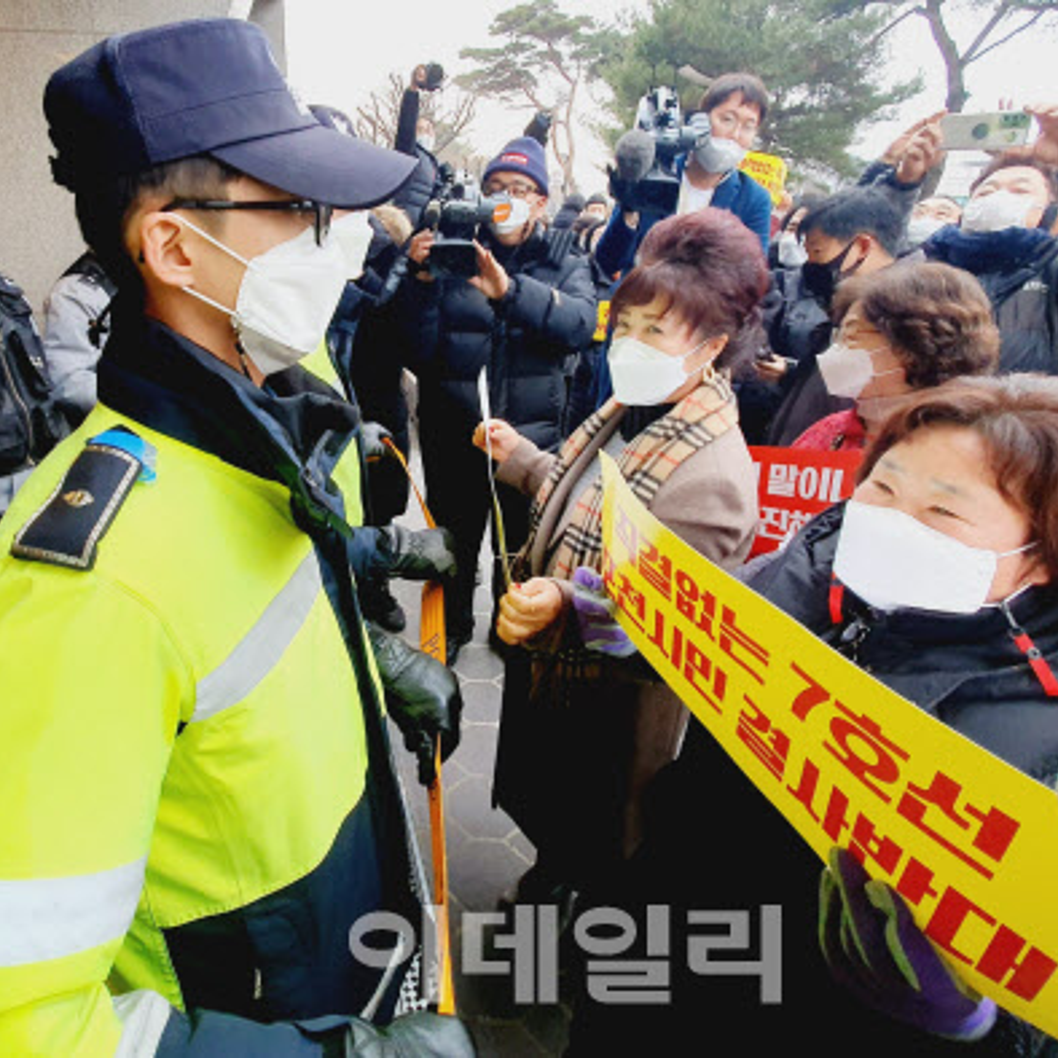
line length the spot at pixel 124,511 to the eyeglasses at 264,208 (mm):
246
the white face mask at 911,562 depth (mm):
696
nearest pick (the eyeglasses at 264,208, the black glove at 417,699):
eyeglasses
